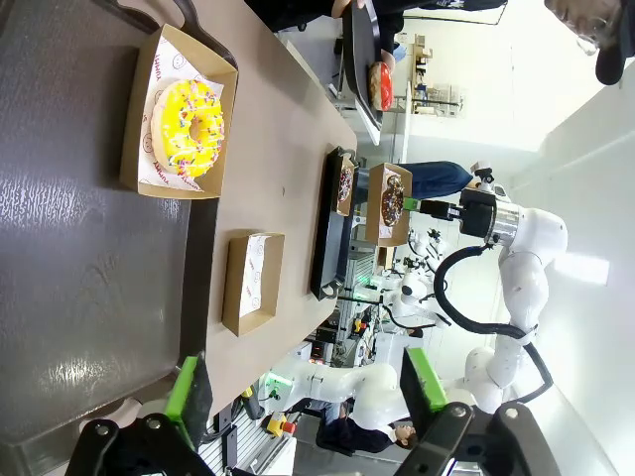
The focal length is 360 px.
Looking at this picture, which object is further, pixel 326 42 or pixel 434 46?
pixel 434 46

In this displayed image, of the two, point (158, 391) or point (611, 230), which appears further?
point (611, 230)

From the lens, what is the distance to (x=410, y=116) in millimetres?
4348

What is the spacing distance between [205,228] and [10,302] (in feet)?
0.75

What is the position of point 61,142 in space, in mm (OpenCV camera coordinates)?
(-185, -73, 207)

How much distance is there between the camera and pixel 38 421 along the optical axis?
0.20 m

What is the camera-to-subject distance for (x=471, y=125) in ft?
13.76

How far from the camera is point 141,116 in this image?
241mm

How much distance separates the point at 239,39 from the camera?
0.41 m

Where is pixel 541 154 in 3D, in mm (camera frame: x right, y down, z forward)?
(2818, -1108, 3797)

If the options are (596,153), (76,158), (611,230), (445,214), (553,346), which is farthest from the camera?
(553,346)

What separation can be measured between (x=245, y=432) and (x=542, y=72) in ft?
15.50

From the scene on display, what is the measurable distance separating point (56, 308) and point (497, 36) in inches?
202.71

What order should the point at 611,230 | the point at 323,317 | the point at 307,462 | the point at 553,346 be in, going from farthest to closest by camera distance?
the point at 307,462 → the point at 553,346 → the point at 611,230 → the point at 323,317

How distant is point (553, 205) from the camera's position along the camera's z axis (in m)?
3.39

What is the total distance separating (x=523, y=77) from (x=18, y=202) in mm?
4954

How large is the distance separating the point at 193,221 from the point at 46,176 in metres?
0.19

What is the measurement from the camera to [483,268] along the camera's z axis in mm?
4075

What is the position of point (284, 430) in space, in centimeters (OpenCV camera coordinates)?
(-11.2, 65.7, 113.0)

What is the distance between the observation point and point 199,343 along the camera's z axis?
393 mm

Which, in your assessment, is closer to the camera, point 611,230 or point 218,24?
point 218,24

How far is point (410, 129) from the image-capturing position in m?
4.40

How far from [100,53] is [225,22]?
0.653 ft
